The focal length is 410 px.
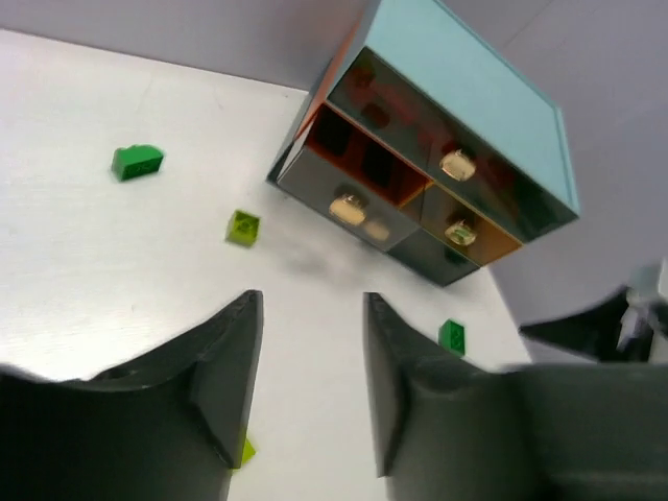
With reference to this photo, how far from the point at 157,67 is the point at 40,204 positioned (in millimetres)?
262

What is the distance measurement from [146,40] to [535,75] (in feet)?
2.091

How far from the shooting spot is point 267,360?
0.449 metres

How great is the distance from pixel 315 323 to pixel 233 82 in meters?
0.384

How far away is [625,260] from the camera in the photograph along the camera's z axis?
0.636 metres

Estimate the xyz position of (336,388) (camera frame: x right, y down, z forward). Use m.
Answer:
(0.012, 0.157, 0.478)

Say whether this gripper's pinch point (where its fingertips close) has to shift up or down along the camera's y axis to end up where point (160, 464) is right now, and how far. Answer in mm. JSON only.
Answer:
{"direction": "down", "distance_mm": 17}

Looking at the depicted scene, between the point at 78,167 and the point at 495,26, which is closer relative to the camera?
the point at 78,167

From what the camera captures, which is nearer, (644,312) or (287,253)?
(644,312)

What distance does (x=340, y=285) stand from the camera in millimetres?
551

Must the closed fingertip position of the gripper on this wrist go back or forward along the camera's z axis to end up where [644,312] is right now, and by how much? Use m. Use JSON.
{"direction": "forward", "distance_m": 0.186}

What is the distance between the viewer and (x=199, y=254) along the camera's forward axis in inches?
18.26

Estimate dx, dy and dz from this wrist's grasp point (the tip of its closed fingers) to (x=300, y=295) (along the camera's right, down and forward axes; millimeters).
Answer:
(-27, 35, 360)

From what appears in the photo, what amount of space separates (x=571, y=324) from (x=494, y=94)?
0.964 feet

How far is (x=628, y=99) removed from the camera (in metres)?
0.616

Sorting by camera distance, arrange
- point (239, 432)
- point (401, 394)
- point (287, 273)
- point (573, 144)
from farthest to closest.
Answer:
point (573, 144), point (287, 273), point (239, 432), point (401, 394)

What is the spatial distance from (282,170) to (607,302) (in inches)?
15.21

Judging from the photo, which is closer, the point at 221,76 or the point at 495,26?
the point at 221,76

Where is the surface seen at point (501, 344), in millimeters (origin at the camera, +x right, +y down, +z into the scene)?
(290, 149, 673)

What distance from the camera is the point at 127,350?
38.1 cm

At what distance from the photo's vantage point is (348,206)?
0.438m

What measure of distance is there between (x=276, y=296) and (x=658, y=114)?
608mm

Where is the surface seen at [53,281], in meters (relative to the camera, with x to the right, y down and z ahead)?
(-0.251, 0.025, 0.373)

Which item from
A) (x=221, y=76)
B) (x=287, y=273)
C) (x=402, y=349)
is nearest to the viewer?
(x=402, y=349)

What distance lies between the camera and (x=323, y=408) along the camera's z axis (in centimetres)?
45.8

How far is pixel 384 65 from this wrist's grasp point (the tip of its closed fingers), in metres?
0.331

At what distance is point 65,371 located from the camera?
1.144ft
